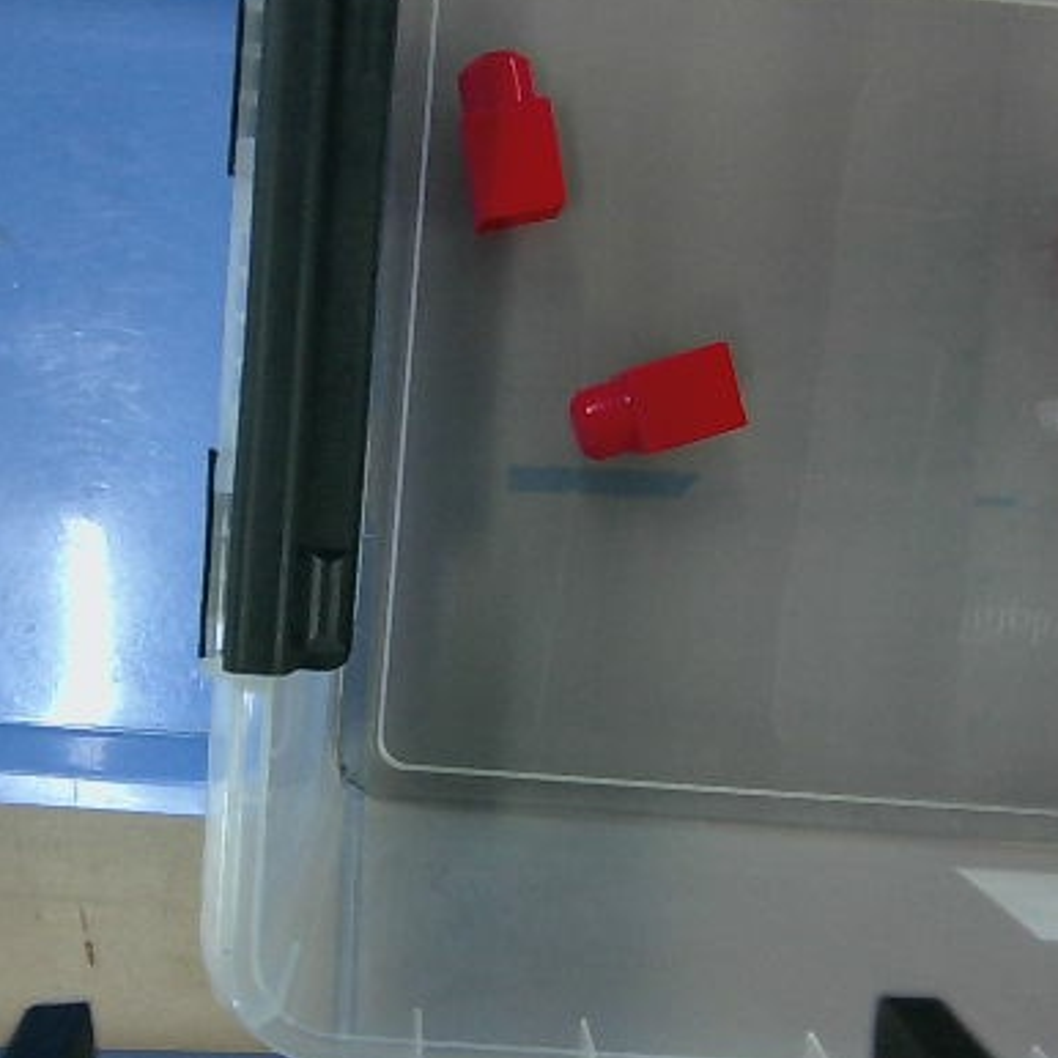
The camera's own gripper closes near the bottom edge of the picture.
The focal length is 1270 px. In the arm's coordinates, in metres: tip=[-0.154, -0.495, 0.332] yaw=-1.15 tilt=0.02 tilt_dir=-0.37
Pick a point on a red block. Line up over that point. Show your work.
Red block: pixel (511, 124)
Going straight down, the gripper lands at: (416, 624)
Gap right in the picture ≈ 0.033 m
Gap up in the picture ≈ 0.180 m
Picture right, in the arm's axes = (cos(yaw), sin(yaw)) = (cos(-1.15), sin(-1.15)) = (0.408, -0.913)
Picture up, in the arm's axes = (-sin(yaw), cos(yaw)) = (0.913, 0.408)
Move = gap right * picture right + gap up * picture up = 0.033 * (0.408, -0.913) + 0.180 * (0.913, 0.408) = (0.178, 0.043) m
Goal = tip + move = (-0.154, -0.495) + (0.178, 0.043) = (0.024, -0.452) m
Distance to move = sqrt(0.178^2 + 0.043^2) = 0.183 m
Lined up already (within 0.02 m)? 0.183 >= 0.02, so no
